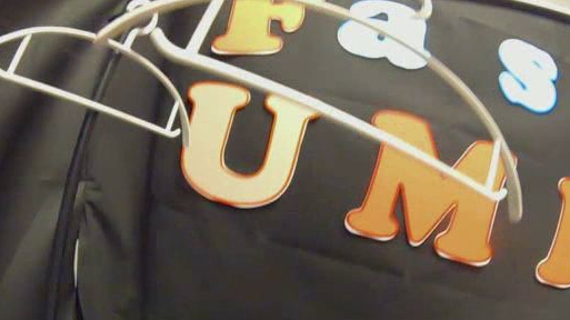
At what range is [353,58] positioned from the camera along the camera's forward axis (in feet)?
2.573

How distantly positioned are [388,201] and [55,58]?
0.821m

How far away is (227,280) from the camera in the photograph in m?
0.750

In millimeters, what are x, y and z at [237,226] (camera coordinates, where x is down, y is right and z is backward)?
(165, -105, -767)

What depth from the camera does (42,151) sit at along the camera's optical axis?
67.4 cm

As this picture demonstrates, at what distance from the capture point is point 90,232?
0.822 metres

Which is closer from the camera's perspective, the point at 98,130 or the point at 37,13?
the point at 37,13

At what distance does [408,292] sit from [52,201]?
0.866 m

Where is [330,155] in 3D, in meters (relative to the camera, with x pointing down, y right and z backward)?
(-0.014, 0.098, -0.763)

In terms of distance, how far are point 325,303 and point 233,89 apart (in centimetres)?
58.3

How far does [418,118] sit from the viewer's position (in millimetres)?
745

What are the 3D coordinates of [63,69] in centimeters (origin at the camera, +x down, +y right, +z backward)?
(-27.2, -50.4, -70.4)

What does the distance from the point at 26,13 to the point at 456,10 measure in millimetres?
1011

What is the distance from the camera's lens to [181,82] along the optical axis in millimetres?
820

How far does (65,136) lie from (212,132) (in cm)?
36.9

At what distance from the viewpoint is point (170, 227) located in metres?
0.792

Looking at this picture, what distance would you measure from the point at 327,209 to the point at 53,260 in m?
0.542

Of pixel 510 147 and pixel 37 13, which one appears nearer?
pixel 37 13

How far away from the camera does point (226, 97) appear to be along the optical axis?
801 mm

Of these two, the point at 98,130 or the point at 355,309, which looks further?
the point at 98,130

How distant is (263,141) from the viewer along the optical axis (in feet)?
2.573
